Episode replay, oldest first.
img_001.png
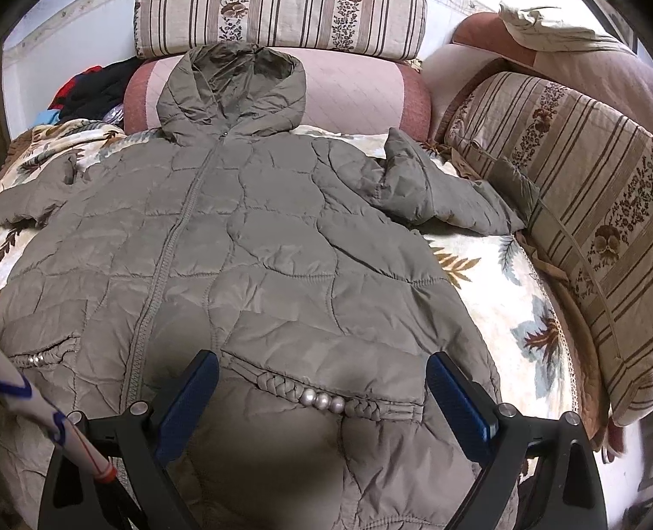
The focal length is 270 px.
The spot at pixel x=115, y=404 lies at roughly 0.112 m from the camera.
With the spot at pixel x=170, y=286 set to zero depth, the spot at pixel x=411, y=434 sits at -0.052 m.
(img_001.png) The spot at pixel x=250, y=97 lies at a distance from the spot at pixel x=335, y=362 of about 0.537 m.
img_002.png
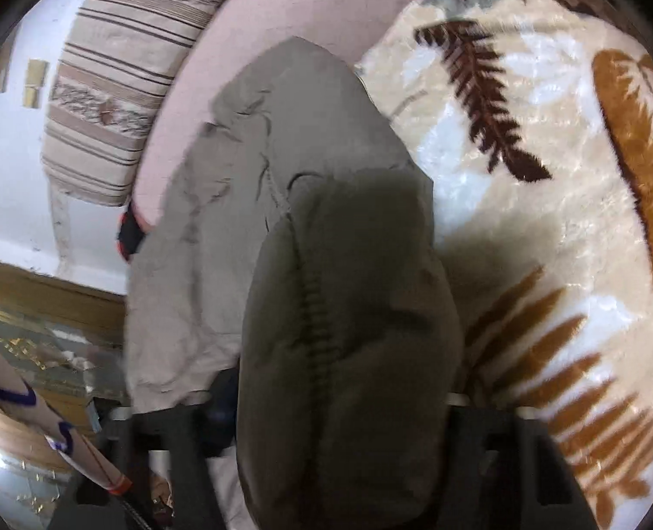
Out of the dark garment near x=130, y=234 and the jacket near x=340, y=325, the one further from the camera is the dark garment.
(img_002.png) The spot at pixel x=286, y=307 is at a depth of 0.087 m.
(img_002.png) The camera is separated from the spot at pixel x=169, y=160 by 0.381 m.
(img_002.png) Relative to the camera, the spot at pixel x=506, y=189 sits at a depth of 0.109 m.
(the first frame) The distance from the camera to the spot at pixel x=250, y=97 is 0.459 m.
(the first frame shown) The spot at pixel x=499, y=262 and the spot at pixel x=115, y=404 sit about 0.453 m from each other.
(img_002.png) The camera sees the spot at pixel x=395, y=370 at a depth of 0.071 m.
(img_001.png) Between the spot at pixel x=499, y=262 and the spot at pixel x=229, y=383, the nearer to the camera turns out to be the spot at pixel x=229, y=383.
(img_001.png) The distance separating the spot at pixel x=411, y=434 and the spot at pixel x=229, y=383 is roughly 0.119 m.
